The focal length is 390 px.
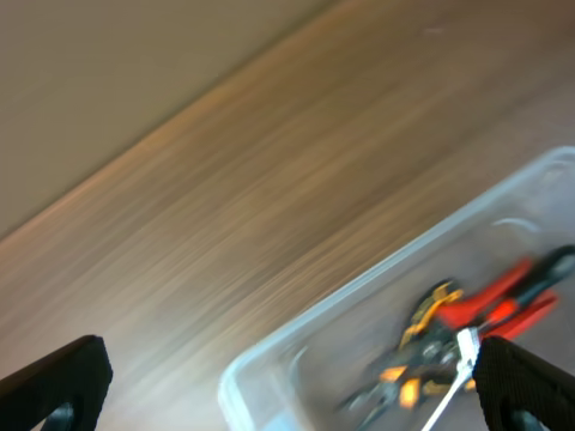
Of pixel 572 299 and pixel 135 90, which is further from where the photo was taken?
pixel 135 90

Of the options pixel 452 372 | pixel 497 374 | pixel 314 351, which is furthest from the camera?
pixel 314 351

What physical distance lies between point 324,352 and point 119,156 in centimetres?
33.4

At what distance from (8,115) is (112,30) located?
0.411 feet

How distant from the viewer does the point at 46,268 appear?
0.466 metres

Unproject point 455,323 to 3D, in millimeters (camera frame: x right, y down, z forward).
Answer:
(143, 92, 326)

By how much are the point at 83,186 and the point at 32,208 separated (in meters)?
0.065

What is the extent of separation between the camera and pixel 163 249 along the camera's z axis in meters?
0.436

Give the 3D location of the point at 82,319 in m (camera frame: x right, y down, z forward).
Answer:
(-0.230, 0.116, 0.439)

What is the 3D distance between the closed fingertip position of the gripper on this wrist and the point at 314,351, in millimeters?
294

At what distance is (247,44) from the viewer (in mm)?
446

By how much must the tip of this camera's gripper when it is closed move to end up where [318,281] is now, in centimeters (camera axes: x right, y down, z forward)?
(2.9, 3.2, 29.3)

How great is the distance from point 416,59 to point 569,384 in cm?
41.8

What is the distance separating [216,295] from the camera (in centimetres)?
40.9

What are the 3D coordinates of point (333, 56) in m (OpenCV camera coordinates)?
(0.053, -0.182, 0.444)

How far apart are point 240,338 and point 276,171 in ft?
0.586

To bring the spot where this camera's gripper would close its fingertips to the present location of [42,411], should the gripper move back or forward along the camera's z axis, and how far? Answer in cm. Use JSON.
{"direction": "back", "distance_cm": 2.3}

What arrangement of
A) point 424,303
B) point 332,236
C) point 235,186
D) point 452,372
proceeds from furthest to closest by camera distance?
point 235,186 → point 332,236 → point 424,303 → point 452,372

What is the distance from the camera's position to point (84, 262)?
45.5 cm

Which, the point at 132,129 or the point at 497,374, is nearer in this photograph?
the point at 497,374

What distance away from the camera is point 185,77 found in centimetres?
43.8

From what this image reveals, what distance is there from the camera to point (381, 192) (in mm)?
395

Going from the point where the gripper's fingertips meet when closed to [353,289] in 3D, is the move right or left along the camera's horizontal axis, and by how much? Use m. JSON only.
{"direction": "right", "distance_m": 0.064}

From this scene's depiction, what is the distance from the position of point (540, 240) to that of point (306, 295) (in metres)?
0.225

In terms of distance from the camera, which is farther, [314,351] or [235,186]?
[235,186]

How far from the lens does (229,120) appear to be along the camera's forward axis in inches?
17.97

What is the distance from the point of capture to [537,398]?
0.071 m
